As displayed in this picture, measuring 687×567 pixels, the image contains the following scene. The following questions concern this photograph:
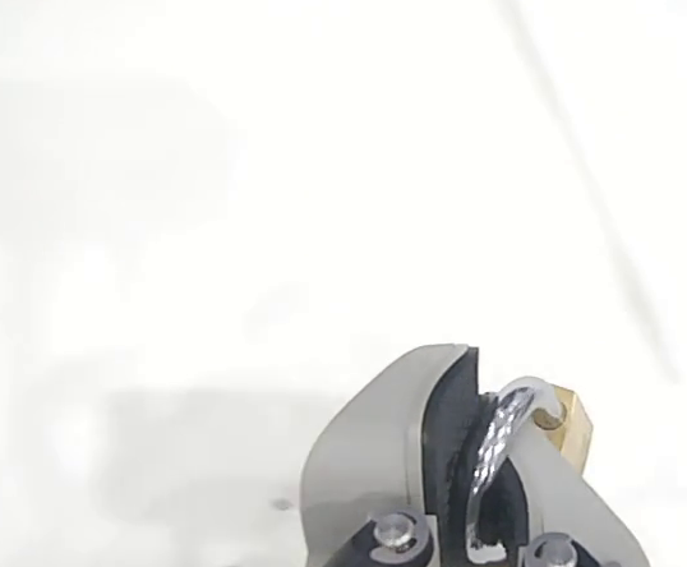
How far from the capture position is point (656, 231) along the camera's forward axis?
214 millimetres

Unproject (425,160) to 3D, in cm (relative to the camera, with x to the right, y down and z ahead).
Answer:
(2.6, -3.9, 20.3)

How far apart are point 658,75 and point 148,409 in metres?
0.21

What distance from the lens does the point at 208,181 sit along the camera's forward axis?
19.1 centimetres

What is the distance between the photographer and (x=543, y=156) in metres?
0.21

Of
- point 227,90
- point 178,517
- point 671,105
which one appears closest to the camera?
point 178,517

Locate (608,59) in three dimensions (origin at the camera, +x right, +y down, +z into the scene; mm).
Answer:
(95, -82, 222)

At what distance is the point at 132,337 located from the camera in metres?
0.18

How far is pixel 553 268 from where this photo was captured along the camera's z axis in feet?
0.67

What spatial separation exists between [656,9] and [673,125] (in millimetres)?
44

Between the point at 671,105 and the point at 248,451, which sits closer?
the point at 248,451

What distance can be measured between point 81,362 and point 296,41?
0.11m

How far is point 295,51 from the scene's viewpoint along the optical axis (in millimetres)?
202

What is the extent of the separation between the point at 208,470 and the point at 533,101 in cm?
15.8

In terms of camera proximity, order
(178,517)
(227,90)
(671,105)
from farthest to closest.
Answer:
(671,105) > (227,90) > (178,517)

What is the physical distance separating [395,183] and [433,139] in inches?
0.78

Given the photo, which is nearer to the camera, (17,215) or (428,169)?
(17,215)

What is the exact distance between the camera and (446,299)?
19.7 cm

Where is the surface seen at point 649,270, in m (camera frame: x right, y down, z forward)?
(0.110, -0.007, 0.211)

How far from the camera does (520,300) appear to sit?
7.91 inches

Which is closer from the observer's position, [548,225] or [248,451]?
[248,451]

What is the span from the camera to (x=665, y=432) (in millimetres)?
202

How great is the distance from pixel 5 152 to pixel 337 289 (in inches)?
3.54
